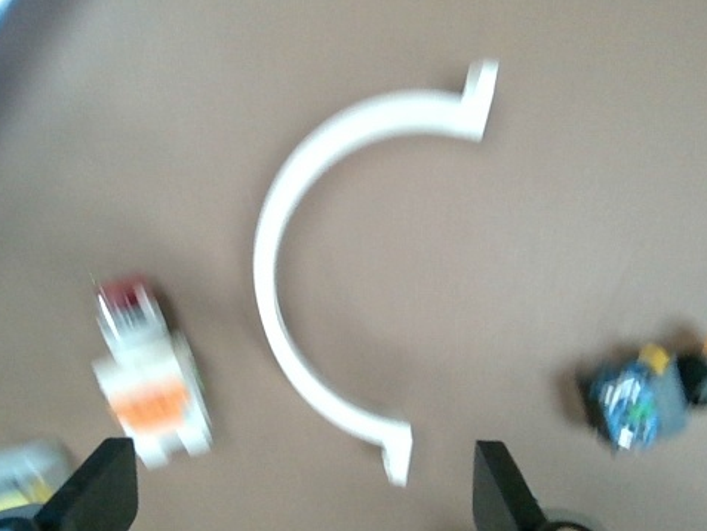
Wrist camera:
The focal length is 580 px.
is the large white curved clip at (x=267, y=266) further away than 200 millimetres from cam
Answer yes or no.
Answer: Yes.
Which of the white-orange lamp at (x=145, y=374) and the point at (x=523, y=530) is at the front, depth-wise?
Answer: point at (x=523, y=530)
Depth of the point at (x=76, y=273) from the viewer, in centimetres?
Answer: 27.6
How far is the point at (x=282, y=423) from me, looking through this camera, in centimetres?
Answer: 29.0
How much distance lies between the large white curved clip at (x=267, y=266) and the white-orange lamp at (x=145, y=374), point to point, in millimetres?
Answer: 72
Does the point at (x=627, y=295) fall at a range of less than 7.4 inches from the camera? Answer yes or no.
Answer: No.
